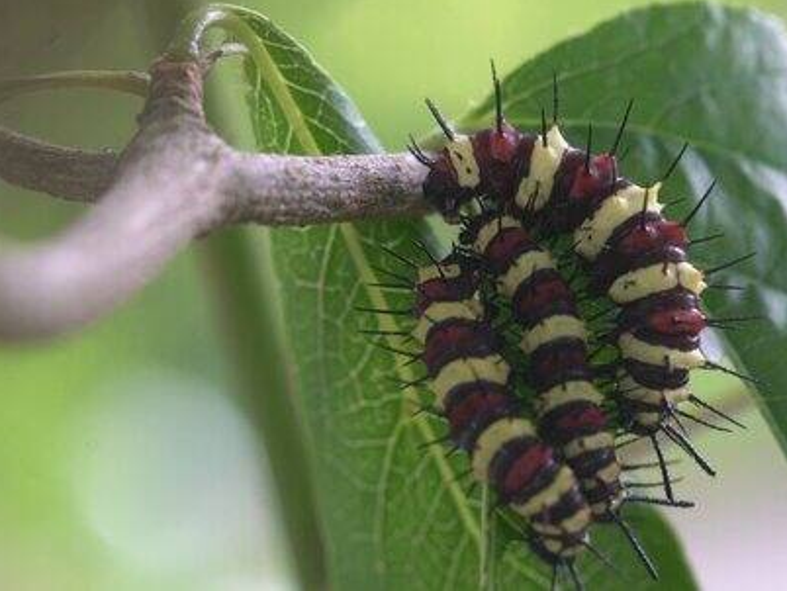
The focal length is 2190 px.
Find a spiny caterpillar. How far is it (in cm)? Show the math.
Position in the image: (603, 251)
Endpoints: (427, 102), (729, 419)
Apparent span = √((729 - 427)² + (419 - 102)²) = 438 px
Real span ≈ 2.5 cm
Distance = focal length · real span / apparent span = 2190 · 2.5 / 438 = 12.5 cm
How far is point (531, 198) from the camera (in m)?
0.13
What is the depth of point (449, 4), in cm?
16.2
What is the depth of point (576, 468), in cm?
12.3
